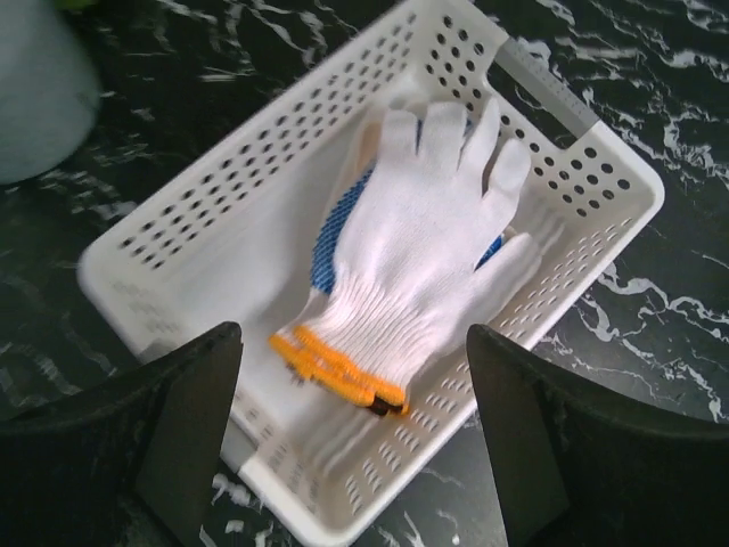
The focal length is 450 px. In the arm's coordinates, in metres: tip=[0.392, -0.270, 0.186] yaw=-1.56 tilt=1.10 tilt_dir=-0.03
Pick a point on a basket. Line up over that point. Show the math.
Basket: at (204, 217)
Spot straight below the gripper: (338, 354)
Error right in the picture ≈ -0.091 m
Error up in the picture ≈ 0.092 m
Picture right, in the arm's axes = (cos(yaw), sin(yaw)) = (cos(-1.56), sin(-1.56)) = (0.011, -1.000)
Picture up, in the arm's axes = (-sin(yaw), cos(yaw)) = (1.000, 0.011)
Move = error right * picture right + error up * picture up = -0.091 * (0.011, -1.000) + 0.092 * (1.000, 0.011) = (0.091, 0.092) m
Goal = tip + move = (0.392, -0.270) + (0.091, 0.092) = (0.483, -0.178) m
Length of the move = sqrt(0.091^2 + 0.092^2) = 0.129 m
Already lined up (within 0.02 m)? 0.129 >= 0.02, so no
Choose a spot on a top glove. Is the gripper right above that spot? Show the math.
Top glove: at (416, 262)
Spot straight below the gripper: (338, 354)
Error right in the picture ≈ 0.049 m
Error up in the picture ≈ 0.058 m
Picture right, in the arm's axes = (cos(yaw), sin(yaw)) = (cos(-1.56), sin(-1.56)) = (0.011, -1.000)
Picture up, in the arm's axes = (-sin(yaw), cos(yaw)) = (1.000, 0.011)
Move = error right * picture right + error up * picture up = 0.049 * (0.011, -1.000) + 0.058 * (1.000, 0.011) = (0.059, -0.048) m
Goal = tip + move = (0.392, -0.270) + (0.059, -0.048) = (0.451, -0.318) m
Length of the move = sqrt(0.059^2 + (-0.048)^2) = 0.076 m
Lined up (within 0.02 m)? 0.076 >= 0.02, so no
